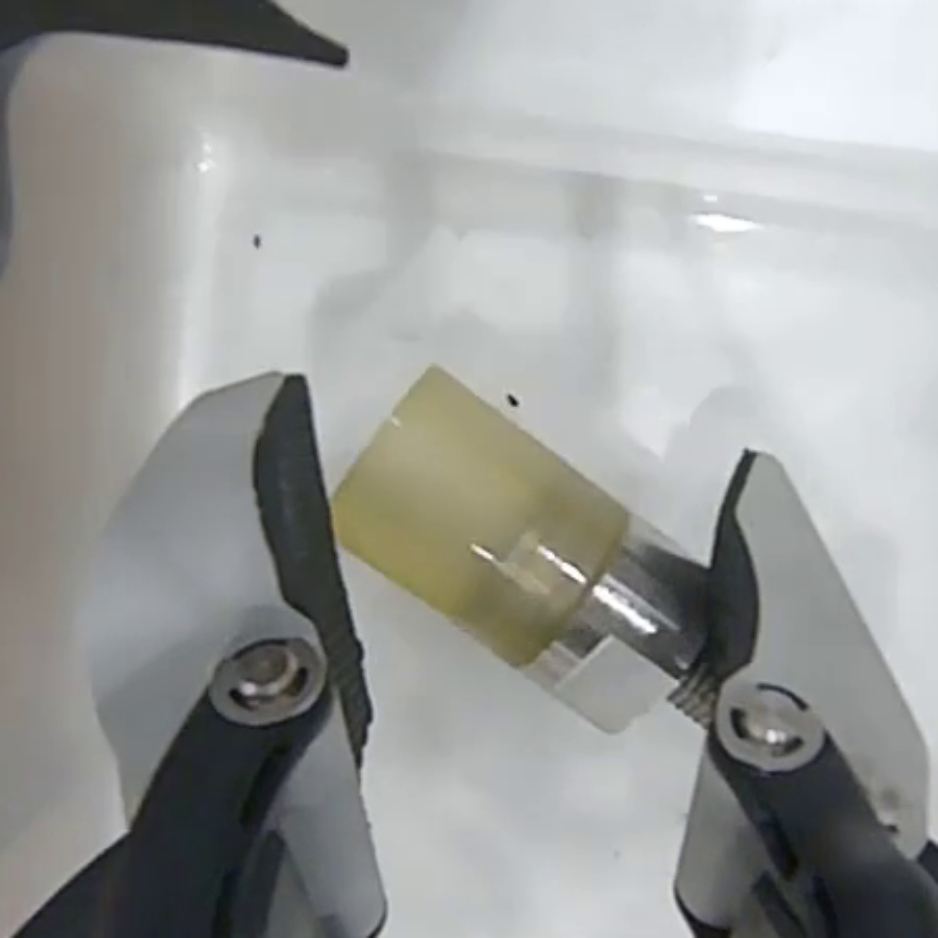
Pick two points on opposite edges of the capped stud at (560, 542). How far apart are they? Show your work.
Physical span ≈ 2.4 cm
Edge pixels: (488, 646), (600, 486)
Span in the image = √((600 - 488)² + (646 - 486)²) = 195 px
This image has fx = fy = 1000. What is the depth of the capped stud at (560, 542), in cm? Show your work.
Distance from the camera = focal length · physical span / span in the image = 1000 · 2.4 / 195 = 12.3 cm
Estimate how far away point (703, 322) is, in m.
0.141
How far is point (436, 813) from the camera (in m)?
0.161
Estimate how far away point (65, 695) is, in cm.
14.6
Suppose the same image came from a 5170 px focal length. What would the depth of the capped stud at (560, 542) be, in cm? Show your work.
Distance from the camera = focal length · physical span / span in the image = 5170 · 2.4 / 195 = 63.6 cm
